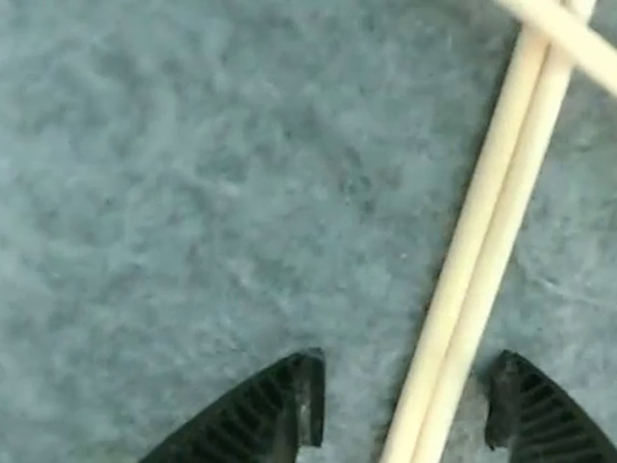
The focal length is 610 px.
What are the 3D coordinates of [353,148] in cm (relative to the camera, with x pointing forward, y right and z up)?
(11.6, 0.9, 1.6)

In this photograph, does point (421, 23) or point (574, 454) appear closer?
point (574, 454)

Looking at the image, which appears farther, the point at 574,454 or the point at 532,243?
the point at 532,243

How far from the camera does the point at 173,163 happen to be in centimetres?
11.7

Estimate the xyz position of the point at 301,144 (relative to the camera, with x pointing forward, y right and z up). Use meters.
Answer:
(0.116, -0.001, 0.016)

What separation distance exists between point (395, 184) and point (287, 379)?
41 mm

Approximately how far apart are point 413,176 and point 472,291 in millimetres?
25

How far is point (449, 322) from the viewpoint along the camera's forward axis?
0.12 meters

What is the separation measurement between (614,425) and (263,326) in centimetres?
7.4

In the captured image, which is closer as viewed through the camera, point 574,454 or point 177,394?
point 574,454

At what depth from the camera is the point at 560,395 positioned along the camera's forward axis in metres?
0.10

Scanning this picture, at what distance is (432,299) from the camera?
0.385 ft

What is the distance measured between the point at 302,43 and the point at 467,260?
51 millimetres

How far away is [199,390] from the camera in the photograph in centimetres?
12.1

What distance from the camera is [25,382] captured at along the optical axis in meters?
0.12

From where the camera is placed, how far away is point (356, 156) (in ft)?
0.38

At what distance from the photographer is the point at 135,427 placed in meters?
0.12

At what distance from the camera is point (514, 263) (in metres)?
0.12

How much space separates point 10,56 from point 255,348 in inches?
2.73

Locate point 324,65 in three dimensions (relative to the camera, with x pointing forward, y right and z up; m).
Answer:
(0.114, 0.003, 0.031)

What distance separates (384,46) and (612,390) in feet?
0.27
